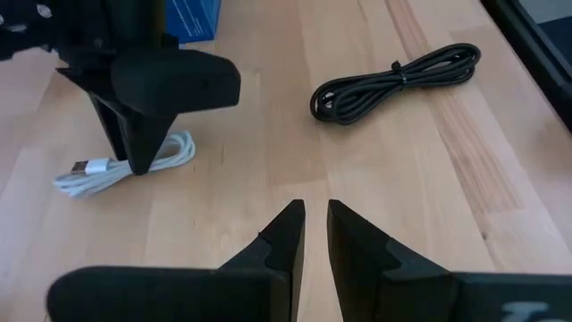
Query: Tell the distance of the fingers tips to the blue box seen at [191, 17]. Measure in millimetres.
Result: 284
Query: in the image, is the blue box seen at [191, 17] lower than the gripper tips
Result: no
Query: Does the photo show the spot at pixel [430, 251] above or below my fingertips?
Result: below
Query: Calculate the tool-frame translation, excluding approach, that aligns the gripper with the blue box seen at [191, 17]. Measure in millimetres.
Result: left by 113, up by 98
